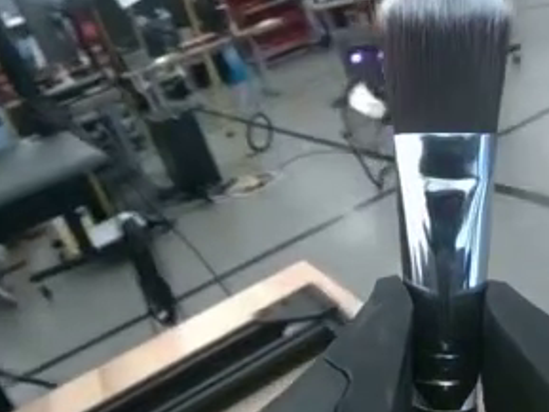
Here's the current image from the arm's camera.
Q1. Tell me whether the silver ferrule at [439, 363] is closer to the camera than the spot at [348, 149]. Yes or no?
A1. Yes.

Q2. What's the camera's distance to the spot at [312, 219], in meters? Tell me briefly.
A2. Maybe 3.087 m.

Q3. Tell me: the spot at [472, 206] or the spot at [23, 192], which is nearer the camera? Tell me briefly.
A3. Pretty sure it's the spot at [472, 206].

Q4. Depth to the spot at [441, 337], please. (Unit: meters) Tell me briefly.
A4. It's about 0.097 m away.

Q5. Need depth of the spot at [230, 0] from the camera. (Unit: meters) Tell me briefly.
A5. Its depth is about 5.111 m.

Q6. In the actual world, the silver ferrule at [439, 363] is how far from the spot at [312, 219], in meters? Tell me briefly.
A6. 2.995 m or so.

